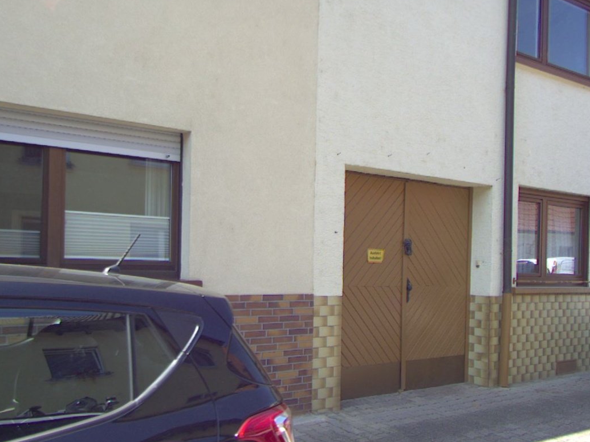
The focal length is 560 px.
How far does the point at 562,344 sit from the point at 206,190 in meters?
6.20

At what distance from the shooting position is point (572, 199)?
910 cm

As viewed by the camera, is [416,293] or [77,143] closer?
[77,143]

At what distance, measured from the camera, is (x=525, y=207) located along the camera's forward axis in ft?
28.9

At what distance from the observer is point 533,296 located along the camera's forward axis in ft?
26.8

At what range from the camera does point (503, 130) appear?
7.52 m

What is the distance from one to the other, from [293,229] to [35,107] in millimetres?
2603

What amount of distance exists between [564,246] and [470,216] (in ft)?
8.64

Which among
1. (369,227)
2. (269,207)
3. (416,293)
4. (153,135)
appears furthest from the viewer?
(416,293)

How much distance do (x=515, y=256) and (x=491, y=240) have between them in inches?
53.4

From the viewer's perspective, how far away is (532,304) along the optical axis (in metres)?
8.12

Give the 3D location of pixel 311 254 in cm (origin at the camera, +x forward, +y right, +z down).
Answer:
(571, 15, 32)

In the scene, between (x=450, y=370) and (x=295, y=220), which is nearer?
(x=295, y=220)

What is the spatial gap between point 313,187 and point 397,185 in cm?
158

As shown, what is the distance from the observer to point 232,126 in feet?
17.1

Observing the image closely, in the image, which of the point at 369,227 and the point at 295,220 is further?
the point at 369,227

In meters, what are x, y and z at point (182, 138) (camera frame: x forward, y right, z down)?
(4.95, -1.00, -0.71)

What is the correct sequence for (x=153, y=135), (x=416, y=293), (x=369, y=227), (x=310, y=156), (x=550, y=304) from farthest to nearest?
1. (x=550, y=304)
2. (x=416, y=293)
3. (x=369, y=227)
4. (x=310, y=156)
5. (x=153, y=135)

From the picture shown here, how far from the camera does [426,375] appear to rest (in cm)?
728

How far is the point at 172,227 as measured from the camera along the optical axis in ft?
16.1

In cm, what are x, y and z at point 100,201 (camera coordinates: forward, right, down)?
(829, -296, -30)

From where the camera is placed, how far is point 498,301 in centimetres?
747

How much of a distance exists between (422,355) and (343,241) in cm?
191
